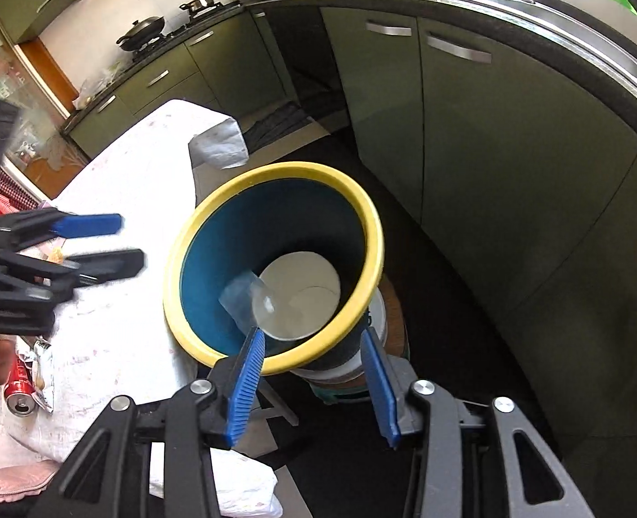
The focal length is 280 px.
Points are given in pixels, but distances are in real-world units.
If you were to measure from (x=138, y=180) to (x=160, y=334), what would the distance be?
0.229 meters

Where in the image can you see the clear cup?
[249,303]

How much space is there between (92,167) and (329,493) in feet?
3.371

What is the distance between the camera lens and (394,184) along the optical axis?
90.1cm

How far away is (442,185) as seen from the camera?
0.609 m

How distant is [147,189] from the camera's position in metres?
0.295

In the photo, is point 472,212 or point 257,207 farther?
point 472,212

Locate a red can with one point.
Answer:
[18, 389]

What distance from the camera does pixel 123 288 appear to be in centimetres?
22.2

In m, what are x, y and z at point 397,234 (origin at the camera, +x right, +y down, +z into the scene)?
(0.274, -0.087, 0.929)

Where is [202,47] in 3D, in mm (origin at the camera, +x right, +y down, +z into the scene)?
(-621, -1159, 1080)

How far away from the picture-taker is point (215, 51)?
3.715ft

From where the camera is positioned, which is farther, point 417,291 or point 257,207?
point 417,291

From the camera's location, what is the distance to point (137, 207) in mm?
282

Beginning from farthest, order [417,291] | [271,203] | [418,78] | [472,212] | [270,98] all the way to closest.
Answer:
[270,98] > [417,291] > [472,212] > [418,78] > [271,203]

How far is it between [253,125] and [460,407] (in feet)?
5.928

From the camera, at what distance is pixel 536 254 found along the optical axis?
1.275ft

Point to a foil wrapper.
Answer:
(43,371)

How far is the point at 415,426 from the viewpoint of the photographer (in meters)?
0.063

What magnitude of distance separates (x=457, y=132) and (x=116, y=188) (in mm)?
604
